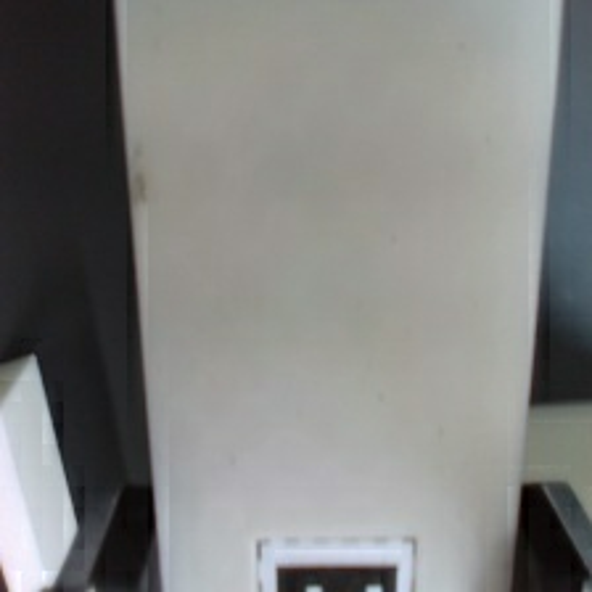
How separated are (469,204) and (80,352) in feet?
0.631

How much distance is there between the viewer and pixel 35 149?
180mm

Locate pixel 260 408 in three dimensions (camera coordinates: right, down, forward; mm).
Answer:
(-7, 11, 68)

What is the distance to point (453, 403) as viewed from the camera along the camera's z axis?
68 millimetres

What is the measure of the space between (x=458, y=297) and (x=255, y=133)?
34 millimetres

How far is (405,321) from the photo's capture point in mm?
65

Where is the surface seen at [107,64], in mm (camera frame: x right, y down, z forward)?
(-80, -53, 173)

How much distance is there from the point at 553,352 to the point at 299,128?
0.658ft

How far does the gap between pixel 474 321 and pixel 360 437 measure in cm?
2.1

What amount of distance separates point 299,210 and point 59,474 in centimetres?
20.5

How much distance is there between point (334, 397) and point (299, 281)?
0.040 ft

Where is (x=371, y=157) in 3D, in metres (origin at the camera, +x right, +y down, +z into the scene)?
(0.010, -0.011, 0.061)

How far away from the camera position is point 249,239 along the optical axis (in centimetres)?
6.3

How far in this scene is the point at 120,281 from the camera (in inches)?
7.65

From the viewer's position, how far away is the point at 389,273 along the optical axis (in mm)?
64

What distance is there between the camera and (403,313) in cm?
6.5

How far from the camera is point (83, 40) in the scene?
0.171m

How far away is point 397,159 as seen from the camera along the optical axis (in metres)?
0.061
